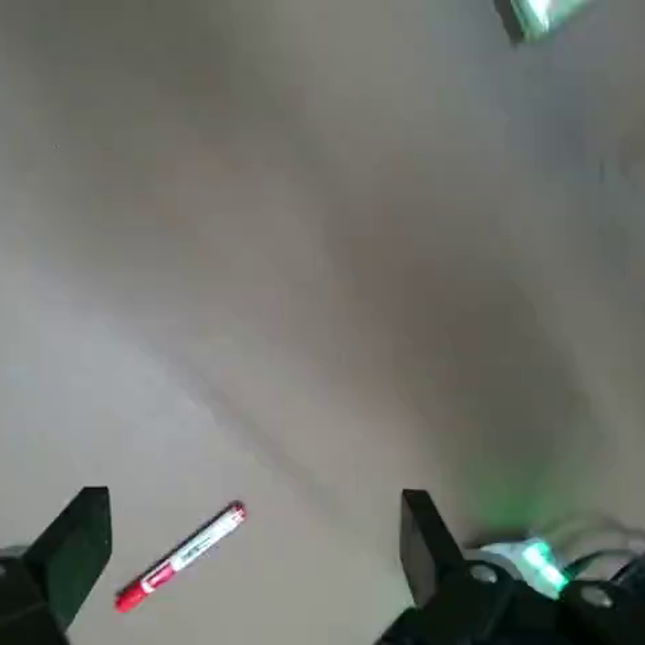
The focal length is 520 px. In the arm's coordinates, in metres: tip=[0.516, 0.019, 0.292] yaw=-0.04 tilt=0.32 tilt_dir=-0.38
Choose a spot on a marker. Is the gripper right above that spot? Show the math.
Marker: pixel (233, 516)
Spot straight below the gripper: (177, 313)
Offset right in the picture ≈ 0.040 m
Offset up in the picture ≈ -0.196 m
Picture right, in the arm's axes = (cos(yaw), sin(yaw)) = (cos(-0.04), sin(-0.04)) = (0.999, -0.040)
Picture up, in the arm's axes = (-sin(yaw), cos(yaw)) = (0.040, 0.999)
Move = offset right * picture right + offset up * picture up = 0.040 * (0.999, -0.040) + (-0.196) * (0.040, 0.999) = (0.032, -0.197) m
Target = tip + move = (0.516, 0.019) + (0.032, -0.197) = (0.548, -0.178) m
Distance to move = sqrt(0.032^2 + (-0.197)^2) = 0.200 m
Lined up (within 0.02 m)? 0.200 >= 0.02, so no
